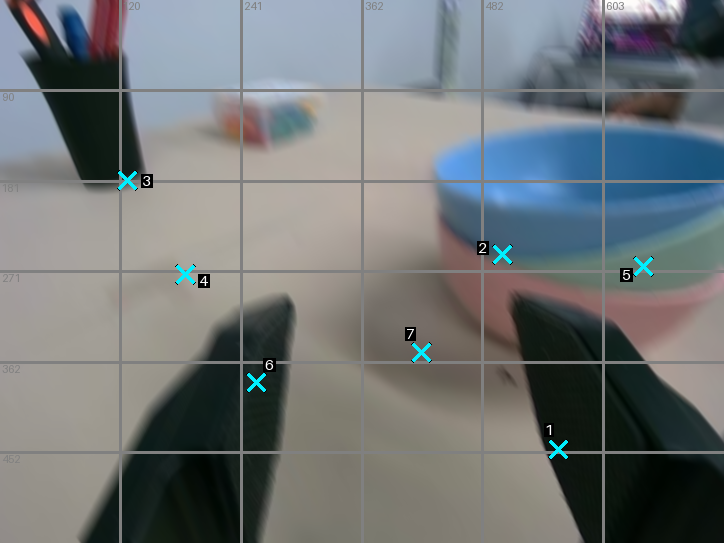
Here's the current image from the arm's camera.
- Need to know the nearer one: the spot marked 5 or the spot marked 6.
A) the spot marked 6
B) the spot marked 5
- A) the spot marked 6
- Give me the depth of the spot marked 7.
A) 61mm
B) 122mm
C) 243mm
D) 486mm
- C) 243mm
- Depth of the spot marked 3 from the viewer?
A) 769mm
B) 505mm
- B) 505mm
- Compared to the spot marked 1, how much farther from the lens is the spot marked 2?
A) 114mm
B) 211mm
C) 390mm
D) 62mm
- A) 114mm
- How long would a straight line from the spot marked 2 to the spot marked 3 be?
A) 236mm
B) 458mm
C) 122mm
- B) 458mm
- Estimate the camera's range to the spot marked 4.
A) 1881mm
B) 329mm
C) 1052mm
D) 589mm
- B) 329mm
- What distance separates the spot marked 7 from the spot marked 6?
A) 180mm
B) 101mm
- A) 180mm
